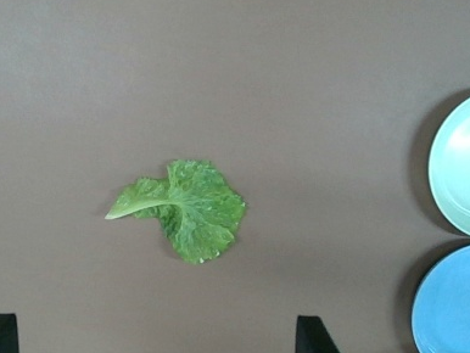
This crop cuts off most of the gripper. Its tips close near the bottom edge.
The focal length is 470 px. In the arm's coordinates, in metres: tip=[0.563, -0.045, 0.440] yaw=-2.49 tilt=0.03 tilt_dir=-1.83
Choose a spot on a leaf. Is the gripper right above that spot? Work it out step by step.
Leaf: pixel (200, 211)
Going straight down, the gripper lands at: (170, 191)
Gap right in the picture ≈ 0.038 m
Gap up in the picture ≈ -0.026 m
Picture right, in the arm's axes = (cos(yaw), sin(yaw)) = (cos(-2.49), sin(-2.49)) = (-0.795, -0.606)
Picture up, in the arm's axes = (-sin(yaw), cos(yaw)) = (0.606, -0.795)
Move = gap right × picture right + gap up × picture up = 0.038 × (-0.795, -0.606) + (-0.026) × (0.606, -0.795) = (-0.046, -0.002) m
Goal = tip + move = (0.563, -0.045) + (-0.046, -0.002) = (0.517, -0.047) m
Distance to move = √((-0.046)² + (-0.002)²) = 0.046 m
Lined up (within 0.02 m)? 0.046 ≥ 0.02, so no
